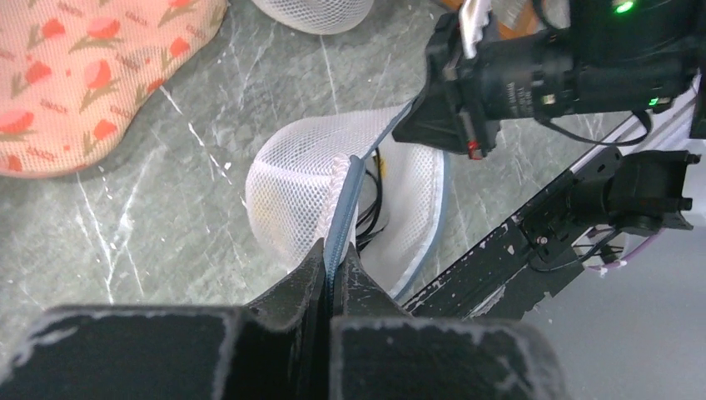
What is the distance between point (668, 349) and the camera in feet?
1.705

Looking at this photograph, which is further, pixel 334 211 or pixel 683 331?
pixel 683 331

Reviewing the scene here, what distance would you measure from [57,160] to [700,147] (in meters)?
0.793

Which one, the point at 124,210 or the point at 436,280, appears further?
the point at 436,280

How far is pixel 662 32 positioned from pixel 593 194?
0.320 m

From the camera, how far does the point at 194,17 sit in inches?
14.89

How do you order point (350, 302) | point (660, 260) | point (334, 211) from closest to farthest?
point (350, 302) < point (334, 211) < point (660, 260)

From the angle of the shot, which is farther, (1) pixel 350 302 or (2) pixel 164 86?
(2) pixel 164 86

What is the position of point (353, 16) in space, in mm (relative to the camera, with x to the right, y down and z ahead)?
(2, -209, 402)

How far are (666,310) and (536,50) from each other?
20.67 inches

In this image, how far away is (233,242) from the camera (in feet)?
1.321

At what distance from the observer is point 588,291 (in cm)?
49.5

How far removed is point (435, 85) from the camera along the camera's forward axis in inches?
10.52

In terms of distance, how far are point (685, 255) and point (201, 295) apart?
688 mm

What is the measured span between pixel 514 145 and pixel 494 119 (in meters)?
0.251

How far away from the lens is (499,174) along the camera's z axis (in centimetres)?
48.1

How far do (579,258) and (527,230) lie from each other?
9.0 centimetres

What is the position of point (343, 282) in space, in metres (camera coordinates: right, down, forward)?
(-0.002, 0.021, 0.095)

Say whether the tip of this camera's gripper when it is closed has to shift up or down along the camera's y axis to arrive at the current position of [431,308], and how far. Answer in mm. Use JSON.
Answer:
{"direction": "down", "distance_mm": 115}

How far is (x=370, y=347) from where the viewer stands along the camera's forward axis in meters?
0.032

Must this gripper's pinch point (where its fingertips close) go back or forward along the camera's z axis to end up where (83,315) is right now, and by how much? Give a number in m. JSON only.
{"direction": "back", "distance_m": 0.116}

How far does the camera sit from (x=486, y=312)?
45.5 cm

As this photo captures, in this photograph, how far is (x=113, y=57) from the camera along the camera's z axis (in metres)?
0.348

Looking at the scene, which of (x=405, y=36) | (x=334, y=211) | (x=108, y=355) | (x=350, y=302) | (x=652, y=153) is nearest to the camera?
(x=108, y=355)

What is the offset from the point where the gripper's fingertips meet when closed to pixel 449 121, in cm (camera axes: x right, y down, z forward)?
(8.6, -8.3, 14.3)

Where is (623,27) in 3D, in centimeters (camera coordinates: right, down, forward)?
(13.0, -8.4, 17.0)

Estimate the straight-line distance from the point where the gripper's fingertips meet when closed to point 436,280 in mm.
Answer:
331
